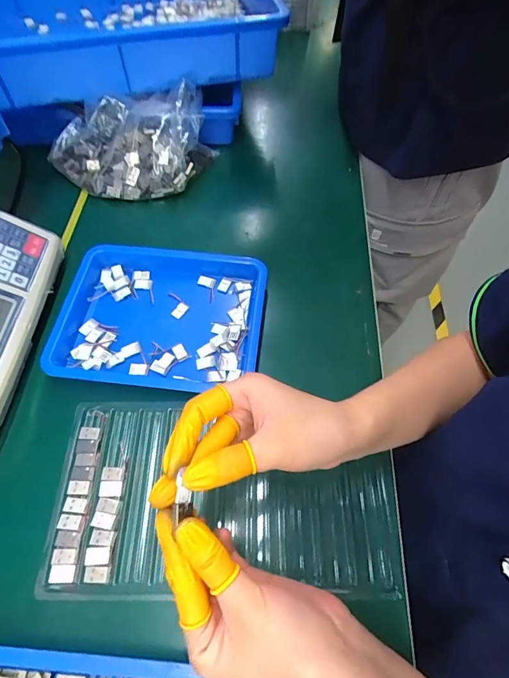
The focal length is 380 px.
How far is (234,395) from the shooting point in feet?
0.81

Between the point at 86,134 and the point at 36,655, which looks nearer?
the point at 36,655

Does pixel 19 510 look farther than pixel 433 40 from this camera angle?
No

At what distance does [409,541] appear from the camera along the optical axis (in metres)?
0.32

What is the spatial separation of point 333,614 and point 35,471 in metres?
0.29

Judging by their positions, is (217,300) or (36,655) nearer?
(36,655)

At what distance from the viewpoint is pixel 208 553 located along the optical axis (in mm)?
210

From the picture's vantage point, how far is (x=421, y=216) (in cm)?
58.7

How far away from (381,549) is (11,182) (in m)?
0.69

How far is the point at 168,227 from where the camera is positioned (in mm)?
575

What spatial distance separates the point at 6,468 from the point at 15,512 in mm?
42

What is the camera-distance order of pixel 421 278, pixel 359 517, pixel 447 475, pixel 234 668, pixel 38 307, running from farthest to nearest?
pixel 421 278
pixel 38 307
pixel 359 517
pixel 447 475
pixel 234 668

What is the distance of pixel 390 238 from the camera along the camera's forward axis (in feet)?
2.07

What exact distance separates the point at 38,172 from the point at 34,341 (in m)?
0.34

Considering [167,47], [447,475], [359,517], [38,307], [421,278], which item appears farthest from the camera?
[421,278]

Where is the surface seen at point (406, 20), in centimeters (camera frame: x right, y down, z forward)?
(16.6, -34.7, 41.7)

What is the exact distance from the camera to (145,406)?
0.38 metres

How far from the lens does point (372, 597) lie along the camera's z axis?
30.8 cm

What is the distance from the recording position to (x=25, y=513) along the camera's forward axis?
348 mm

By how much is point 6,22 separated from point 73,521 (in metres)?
0.77

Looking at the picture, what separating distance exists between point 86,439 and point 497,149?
602 mm

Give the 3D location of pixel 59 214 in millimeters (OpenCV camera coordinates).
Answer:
(-335, -213, 657)

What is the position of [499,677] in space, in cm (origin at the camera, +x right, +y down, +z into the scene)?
(12.7, 17.5, 19.8)
